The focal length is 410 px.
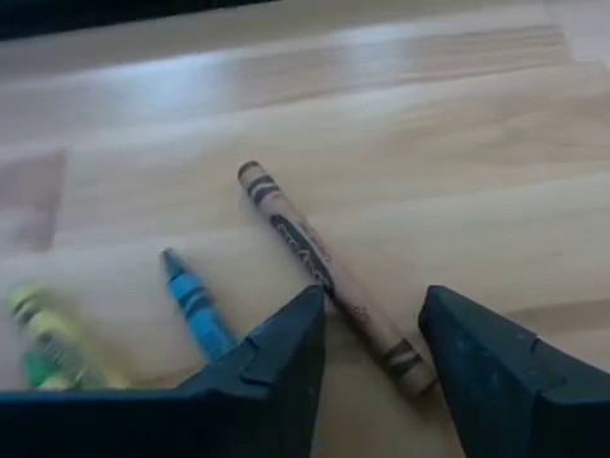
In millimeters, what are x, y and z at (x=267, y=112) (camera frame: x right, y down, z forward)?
(-11, -35, 127)

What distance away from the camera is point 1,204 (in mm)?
130

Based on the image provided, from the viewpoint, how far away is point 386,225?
10.5cm

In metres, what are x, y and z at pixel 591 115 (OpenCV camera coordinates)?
(0.079, -0.032, 0.107)

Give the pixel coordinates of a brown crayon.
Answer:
[323,272]

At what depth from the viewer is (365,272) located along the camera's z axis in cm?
10.1

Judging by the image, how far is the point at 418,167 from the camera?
0.111 metres

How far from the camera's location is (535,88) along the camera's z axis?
0.372 feet

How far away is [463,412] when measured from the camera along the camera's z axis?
83 mm

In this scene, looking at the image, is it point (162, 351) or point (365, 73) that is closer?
point (162, 351)

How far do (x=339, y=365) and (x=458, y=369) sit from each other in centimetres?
2.7

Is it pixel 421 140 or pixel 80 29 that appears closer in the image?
pixel 421 140

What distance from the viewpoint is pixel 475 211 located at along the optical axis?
0.103 m

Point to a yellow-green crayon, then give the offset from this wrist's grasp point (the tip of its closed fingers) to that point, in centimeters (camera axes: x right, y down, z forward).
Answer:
(50, 344), offset (-8.0, 0.7, -0.7)

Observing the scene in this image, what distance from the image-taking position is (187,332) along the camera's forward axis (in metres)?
0.102

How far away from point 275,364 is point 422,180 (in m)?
0.067

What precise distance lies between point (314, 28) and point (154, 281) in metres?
0.094

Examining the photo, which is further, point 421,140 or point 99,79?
point 99,79

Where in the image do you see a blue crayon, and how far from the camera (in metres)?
(192, 297), 0.100 metres

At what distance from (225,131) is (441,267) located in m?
0.075
